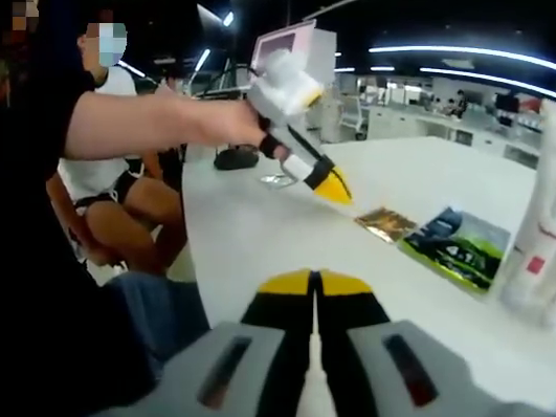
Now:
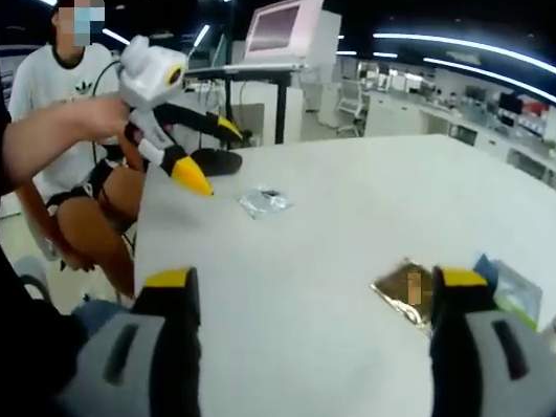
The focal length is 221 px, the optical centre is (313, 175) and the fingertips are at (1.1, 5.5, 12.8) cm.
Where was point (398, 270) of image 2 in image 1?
[377, 213]
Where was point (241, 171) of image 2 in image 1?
[258, 165]
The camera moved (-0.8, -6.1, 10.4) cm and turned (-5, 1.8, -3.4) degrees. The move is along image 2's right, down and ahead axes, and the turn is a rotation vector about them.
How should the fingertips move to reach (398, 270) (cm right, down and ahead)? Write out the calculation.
Same point in image 1: (377, 213)
Lens distortion: too large to triangulate
Depth ≈ 19.1 cm
Right of the camera ≈ 8.4 cm
Down from the camera ≈ 9.4 cm
From the fingertips = (right, down, depth) - fingertips = (8.4, 9.4, 19.1) - (1.1, 5.5, 12.8) = (7.3, 3.9, 6.3) cm
Is that point where the fingertips would close? no
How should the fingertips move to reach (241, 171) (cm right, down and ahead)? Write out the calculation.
Same point in image 1: (258, 165)
Lens distortion: small
With the camera's turn undone = (258, 165) rotated by (5, -1.8, 3.4) degrees = (251, 142)
Disparity in y = 142 - 171 = -29 px
Pixels from centre = 142 - 175 = -33 px
Depth = (focal length * move down - pixels from centre * move ahead) / disparity = (221 * (-6.1) - (-33) * 10.4) / (-29) = (-1348.1 - (-343.2)) / (-29) = -1004.9 / (-29) = 34.7 cm
Right of the camera ≈ -11.8 cm
Down from the camera ≈ -0.7 cm
From the fingertips = (right, down, depth) - fingertips = (-11.8, -0.7, 34.7) - (1.1, 5.5, 12.8) = (-12.9, -6.2, 21.9) cm
Is that point where the fingertips would close? no
